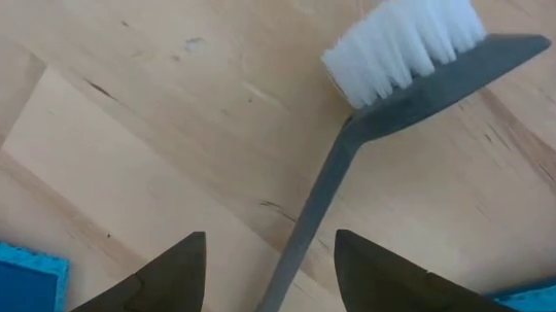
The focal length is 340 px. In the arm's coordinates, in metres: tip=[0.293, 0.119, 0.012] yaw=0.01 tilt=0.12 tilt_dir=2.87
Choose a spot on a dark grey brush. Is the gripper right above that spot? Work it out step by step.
Dark grey brush: at (368, 134)
Spot straight below the gripper: (275, 216)
Error right in the image ≈ 0.025 m
Error up in the image ≈ 0.037 m
Image right, in the arm's axes = (cos(yaw), sin(yaw)) = (cos(0.01), sin(0.01)) = (1.000, 0.010)
Image up, in the arm's axes = (-sin(yaw), cos(yaw)) = (-0.010, 1.000)
Move = error right × image right + error up × image up = 0.025 × (1.000, 0.010) + 0.037 × (-0.010, 1.000) = (0.025, 0.037) m
New position = tip + move = (0.293, 0.119) + (0.025, 0.037) = (0.318, 0.156) m
Length of the move = √(0.025² + 0.037²) = 0.045 m
Lined up (within 0.02 m)? 0.045 ≥ 0.02, so no
